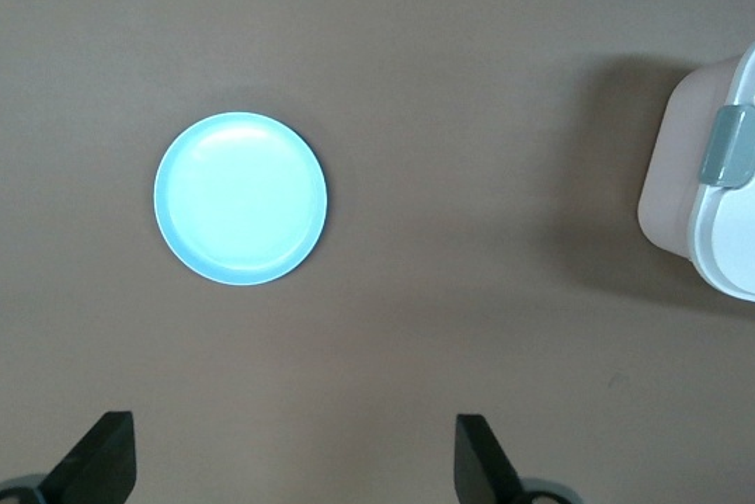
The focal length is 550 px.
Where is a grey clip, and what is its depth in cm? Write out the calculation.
Position in the image: (733, 146)
Edges: (721, 187), (748, 104)
Size in pixels = √((748 - 721)² + (187 - 104)²) = 87 px
True size ≈ 6.7 cm
Distance = focal length × true size / size in pixels = 550 × 6.7 / 87 = 42.4 cm
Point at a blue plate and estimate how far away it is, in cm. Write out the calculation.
Position in the image: (242, 200)
Edges: (153, 199), (327, 199)
Size in pixels = 327 - 153 = 174 px
True size ≈ 18.8 cm
Distance = focal length × true size / size in pixels = 550 × 18.8 / 174 = 59.4 cm
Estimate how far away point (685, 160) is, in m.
0.500
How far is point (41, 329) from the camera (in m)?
0.625
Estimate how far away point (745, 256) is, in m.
0.446
